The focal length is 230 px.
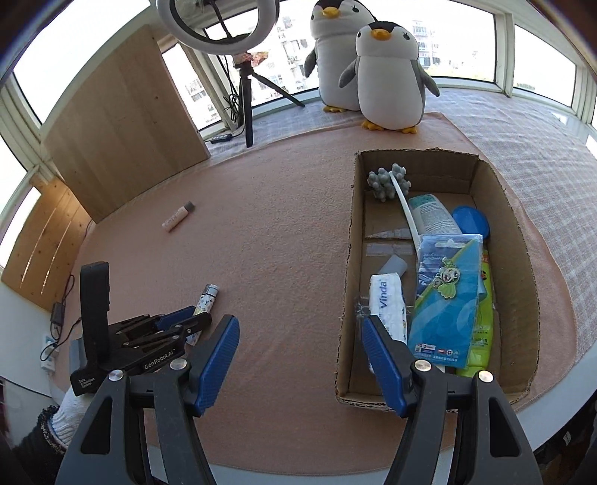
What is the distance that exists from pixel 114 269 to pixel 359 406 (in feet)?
1.748

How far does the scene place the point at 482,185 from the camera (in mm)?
204

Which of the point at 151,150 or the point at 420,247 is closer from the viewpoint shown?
the point at 420,247

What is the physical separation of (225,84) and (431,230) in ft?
1.842

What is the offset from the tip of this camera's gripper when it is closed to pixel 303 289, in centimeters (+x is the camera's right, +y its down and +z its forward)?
(0.3, -0.4, 12.0)

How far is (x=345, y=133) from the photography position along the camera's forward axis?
14.97 inches

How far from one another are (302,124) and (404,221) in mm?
345

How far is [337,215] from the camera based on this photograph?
28.8 cm

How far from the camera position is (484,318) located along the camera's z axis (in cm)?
15.7

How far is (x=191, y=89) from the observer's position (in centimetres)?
43.6

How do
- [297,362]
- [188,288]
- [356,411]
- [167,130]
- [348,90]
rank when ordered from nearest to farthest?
[356,411] < [297,362] < [188,288] < [348,90] < [167,130]

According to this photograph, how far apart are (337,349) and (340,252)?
109 mm

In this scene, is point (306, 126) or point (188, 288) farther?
point (306, 126)

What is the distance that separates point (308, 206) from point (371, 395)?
0.241m

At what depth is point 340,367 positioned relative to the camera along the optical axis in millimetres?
143

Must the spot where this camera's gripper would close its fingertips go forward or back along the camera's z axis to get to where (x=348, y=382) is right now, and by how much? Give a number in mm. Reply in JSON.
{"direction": "forward", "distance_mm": 46}

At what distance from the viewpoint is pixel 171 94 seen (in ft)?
1.152

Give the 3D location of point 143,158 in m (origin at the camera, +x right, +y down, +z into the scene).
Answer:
(-0.405, -0.262, 0.456)

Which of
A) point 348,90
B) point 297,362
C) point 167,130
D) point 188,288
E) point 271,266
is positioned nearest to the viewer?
point 297,362

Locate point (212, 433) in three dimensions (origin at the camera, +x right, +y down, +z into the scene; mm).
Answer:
(-97, 194, 189)

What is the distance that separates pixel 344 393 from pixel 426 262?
0.127 m

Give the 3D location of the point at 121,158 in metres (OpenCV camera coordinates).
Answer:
(-0.482, -0.273, 0.441)

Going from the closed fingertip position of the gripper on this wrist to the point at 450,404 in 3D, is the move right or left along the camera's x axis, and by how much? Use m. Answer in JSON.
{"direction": "right", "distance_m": 0.055}

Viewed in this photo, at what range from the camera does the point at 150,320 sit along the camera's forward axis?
22.4 cm

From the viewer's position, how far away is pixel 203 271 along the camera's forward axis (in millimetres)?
306

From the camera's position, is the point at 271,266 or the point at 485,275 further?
the point at 271,266

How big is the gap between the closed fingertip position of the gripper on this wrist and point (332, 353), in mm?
99
